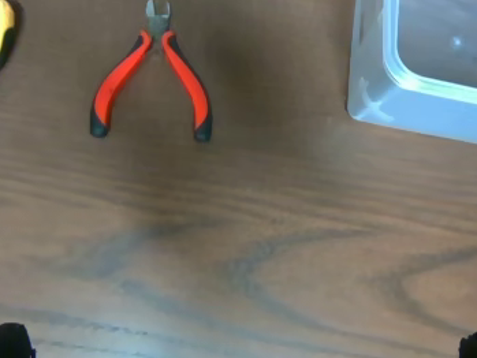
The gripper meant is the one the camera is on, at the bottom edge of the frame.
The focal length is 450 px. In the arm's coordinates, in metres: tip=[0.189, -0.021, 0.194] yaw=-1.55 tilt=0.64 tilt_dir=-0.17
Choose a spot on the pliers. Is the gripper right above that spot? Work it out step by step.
Pliers: pixel (159, 21)
Where the gripper would land: (203, 297)
Offset right in the picture ≈ -0.037 m
Offset up in the picture ≈ 0.195 m
Picture right, in the arm's axes = (cos(yaw), sin(yaw)) = (cos(-1.55), sin(-1.55)) = (0.021, -1.000)
Picture up, in the arm's axes = (-sin(yaw), cos(yaw)) = (1.000, 0.021)
Move = offset right · picture right + offset up · picture up = -0.037 · (0.021, -1.000) + 0.195 · (1.000, 0.021) = (0.194, 0.041) m
Target = tip + move = (0.189, -0.021) + (0.194, 0.041) = (0.383, 0.020) m
Distance to move = √(0.194² + 0.041²) = 0.198 m
Lined up (within 0.02 m)? 0.198 ≥ 0.02, so no
